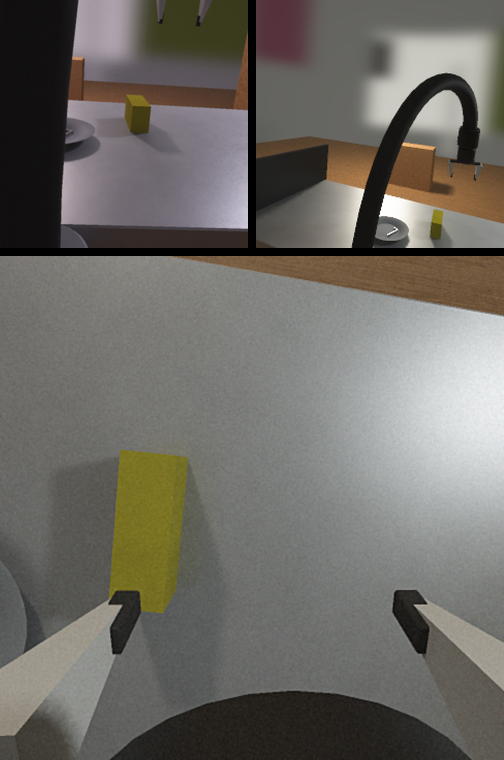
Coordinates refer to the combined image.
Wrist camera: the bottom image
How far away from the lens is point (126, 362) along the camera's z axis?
0.314m

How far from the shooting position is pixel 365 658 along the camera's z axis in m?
0.339

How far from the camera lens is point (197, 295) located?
1.019ft

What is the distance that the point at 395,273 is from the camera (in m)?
0.918

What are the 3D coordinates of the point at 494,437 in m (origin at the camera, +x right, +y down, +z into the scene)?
(0.186, -0.054, 0.324)

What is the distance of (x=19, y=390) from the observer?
315mm

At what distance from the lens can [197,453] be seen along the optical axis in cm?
32.1

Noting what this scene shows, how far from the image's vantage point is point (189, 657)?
33.6 cm

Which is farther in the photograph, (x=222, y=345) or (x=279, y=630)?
(x=279, y=630)

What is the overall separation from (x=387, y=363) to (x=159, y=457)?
0.184m

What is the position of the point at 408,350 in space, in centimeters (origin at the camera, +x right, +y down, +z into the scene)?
(11.7, -11.8, 31.7)

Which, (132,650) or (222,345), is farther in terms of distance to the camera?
(132,650)

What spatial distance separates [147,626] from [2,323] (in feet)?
0.816

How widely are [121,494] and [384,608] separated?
0.712ft

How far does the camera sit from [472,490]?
0.328 meters

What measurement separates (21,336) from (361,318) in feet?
0.821
